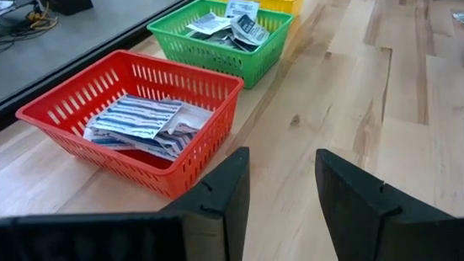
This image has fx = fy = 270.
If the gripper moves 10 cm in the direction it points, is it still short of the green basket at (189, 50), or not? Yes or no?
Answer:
yes
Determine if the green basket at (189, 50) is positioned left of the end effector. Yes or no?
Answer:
yes
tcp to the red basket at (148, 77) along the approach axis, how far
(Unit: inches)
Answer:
7.3 in
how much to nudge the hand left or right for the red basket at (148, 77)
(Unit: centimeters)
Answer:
left by 12.8 cm
